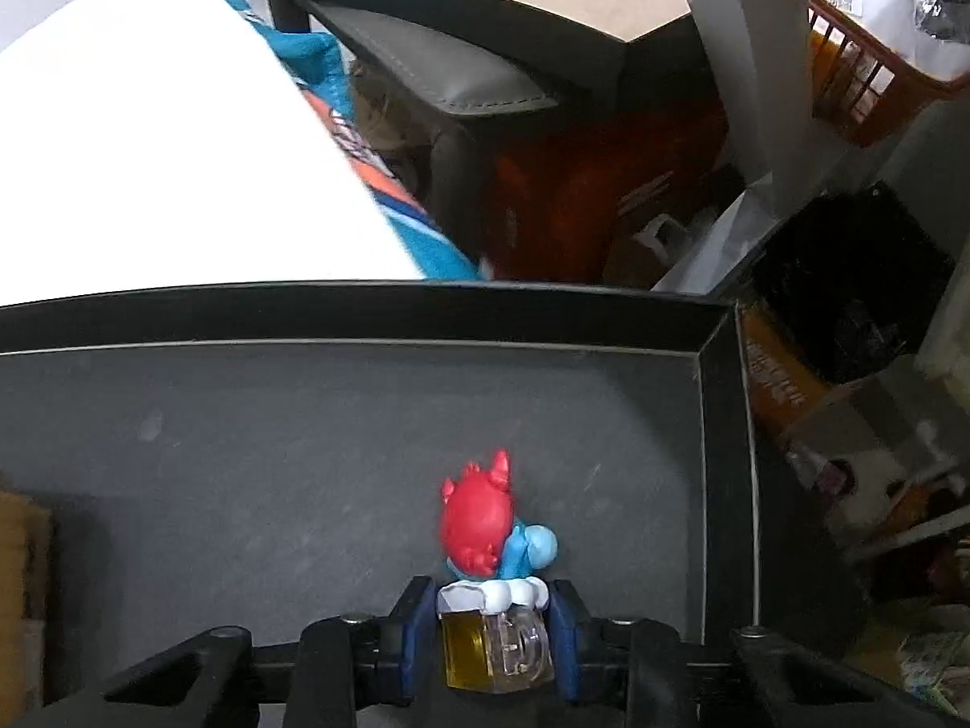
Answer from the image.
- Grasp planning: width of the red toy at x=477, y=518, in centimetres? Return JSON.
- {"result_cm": 1.6}
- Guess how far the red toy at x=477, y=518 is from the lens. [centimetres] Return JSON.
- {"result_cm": 12.6}
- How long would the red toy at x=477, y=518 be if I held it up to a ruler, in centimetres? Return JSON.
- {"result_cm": 2.5}
